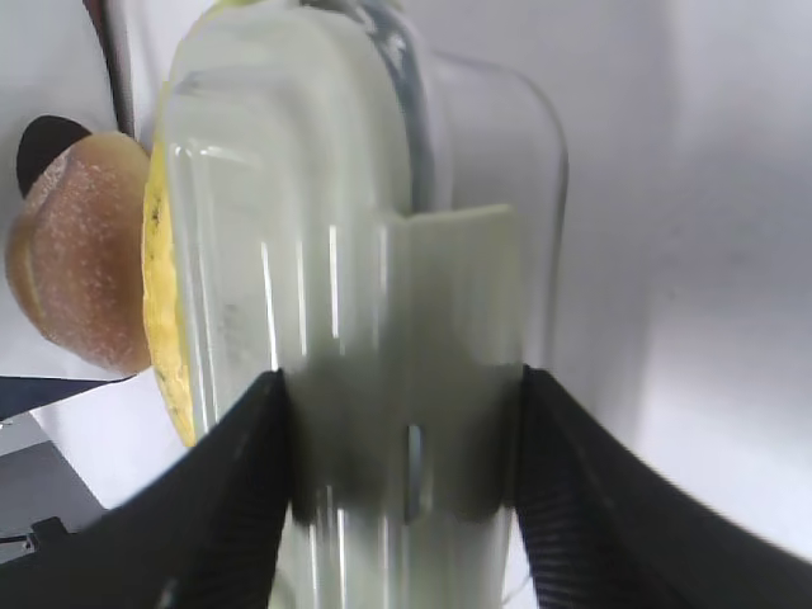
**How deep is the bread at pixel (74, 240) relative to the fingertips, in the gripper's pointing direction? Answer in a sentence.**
Ignoring sideways offset, the bread at pixel (74, 240) is ahead of the fingertips along the tool axis by 142 millimetres.

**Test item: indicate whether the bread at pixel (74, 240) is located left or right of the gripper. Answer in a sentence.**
In the photo, the bread at pixel (74, 240) is found to the left of the gripper.

